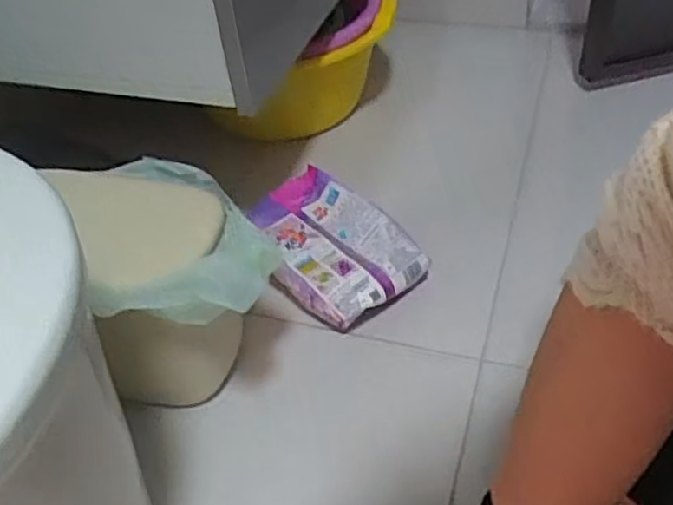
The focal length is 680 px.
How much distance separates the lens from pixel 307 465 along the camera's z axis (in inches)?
28.13

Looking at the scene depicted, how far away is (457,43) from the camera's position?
1.34m

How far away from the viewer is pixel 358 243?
2.743 ft

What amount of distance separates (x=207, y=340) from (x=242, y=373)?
9.5 centimetres

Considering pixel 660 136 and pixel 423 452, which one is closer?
pixel 660 136

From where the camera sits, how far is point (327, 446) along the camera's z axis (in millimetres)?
727

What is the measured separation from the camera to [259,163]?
1199mm

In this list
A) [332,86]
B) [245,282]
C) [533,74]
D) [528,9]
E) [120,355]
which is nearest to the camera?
[245,282]

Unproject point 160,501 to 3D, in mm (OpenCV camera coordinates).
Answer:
(-175, 247, 681)

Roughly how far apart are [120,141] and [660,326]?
93.1cm

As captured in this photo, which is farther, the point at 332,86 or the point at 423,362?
the point at 332,86

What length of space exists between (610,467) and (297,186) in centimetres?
60.5

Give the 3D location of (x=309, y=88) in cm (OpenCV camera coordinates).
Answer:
(-3.9, -23.5, 97.4)

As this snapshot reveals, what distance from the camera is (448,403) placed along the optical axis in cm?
73.8

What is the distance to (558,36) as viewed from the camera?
1.36 meters

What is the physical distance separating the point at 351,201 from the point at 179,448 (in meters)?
0.36

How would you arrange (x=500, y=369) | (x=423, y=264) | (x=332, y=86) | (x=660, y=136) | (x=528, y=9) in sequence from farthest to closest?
(x=528, y=9) → (x=332, y=86) → (x=423, y=264) → (x=500, y=369) → (x=660, y=136)

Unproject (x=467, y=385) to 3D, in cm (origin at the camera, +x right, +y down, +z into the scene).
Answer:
(14.4, 14.5, 74.5)

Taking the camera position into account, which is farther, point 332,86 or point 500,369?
point 332,86

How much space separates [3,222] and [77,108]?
27.20 inches

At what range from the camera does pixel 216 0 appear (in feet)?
2.13

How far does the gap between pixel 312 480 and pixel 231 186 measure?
2.124ft

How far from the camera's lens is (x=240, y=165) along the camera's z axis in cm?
118.2
